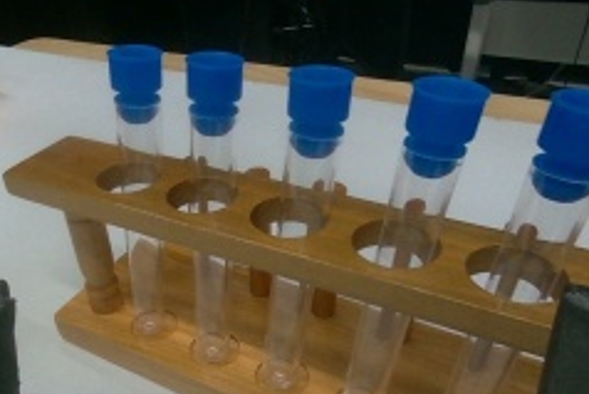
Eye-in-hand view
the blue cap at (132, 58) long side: 2cm
